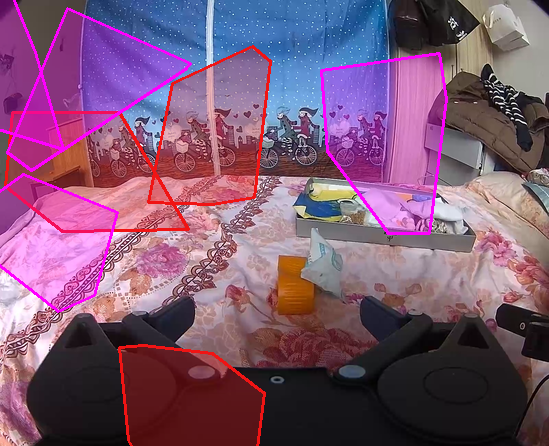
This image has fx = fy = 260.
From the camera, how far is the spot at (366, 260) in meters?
0.376
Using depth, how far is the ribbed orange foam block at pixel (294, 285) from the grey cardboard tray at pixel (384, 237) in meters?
0.218
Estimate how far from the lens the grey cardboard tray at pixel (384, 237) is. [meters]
0.407
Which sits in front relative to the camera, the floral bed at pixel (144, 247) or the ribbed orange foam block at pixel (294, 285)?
ribbed orange foam block
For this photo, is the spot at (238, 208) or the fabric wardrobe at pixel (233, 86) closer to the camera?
spot at (238, 208)
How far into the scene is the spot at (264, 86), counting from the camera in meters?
0.917
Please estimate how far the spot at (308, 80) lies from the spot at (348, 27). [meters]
0.334
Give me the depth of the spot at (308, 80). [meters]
0.924
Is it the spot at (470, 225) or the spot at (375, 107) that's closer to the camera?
spot at (470, 225)
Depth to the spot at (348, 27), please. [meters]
0.811
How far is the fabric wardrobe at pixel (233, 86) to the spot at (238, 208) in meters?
0.668
